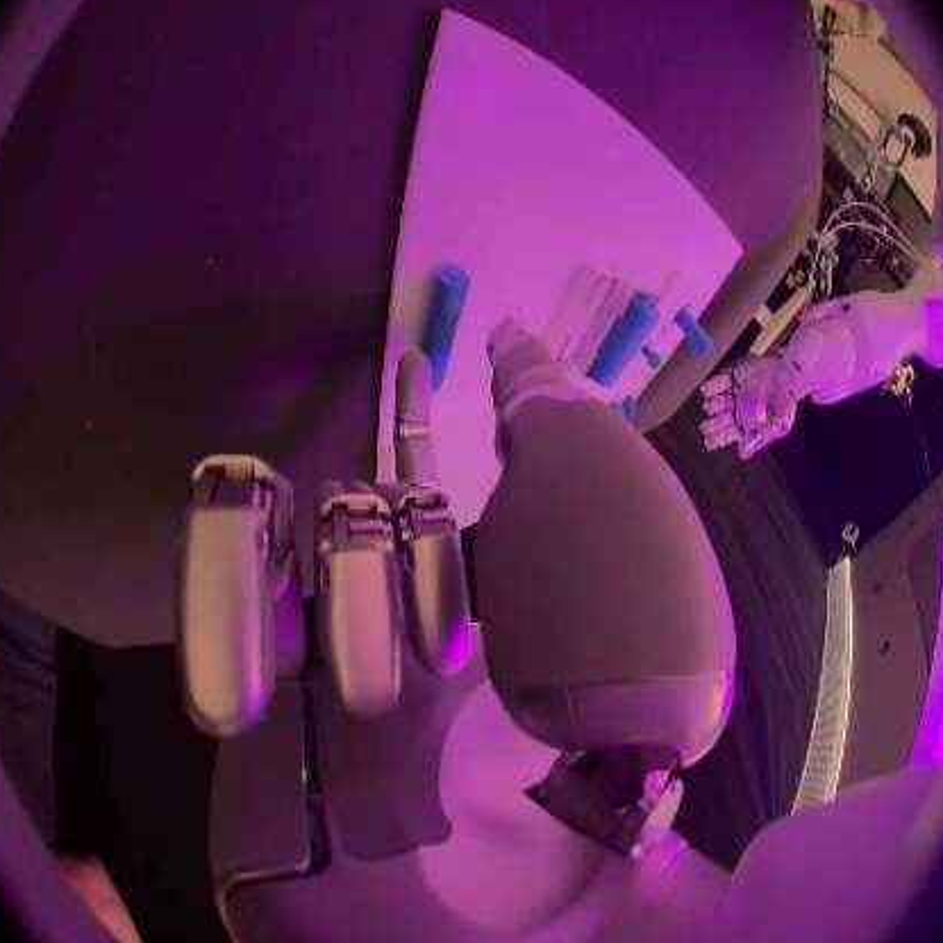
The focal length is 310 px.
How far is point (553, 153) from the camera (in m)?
0.103
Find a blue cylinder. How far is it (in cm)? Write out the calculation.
Pixel: (635, 326)
Opposite edges: (596, 381), (652, 298)
Span in pixels = sqrt((652 - 596)^2 + (381 - 298)^2) = 100 px
Real span: about 6.2 cm
Depth = focal length * real span / span in pixels = 310 * 6.2 / 100 = 19.2 cm
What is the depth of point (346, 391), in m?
0.147
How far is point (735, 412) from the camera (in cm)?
33.5
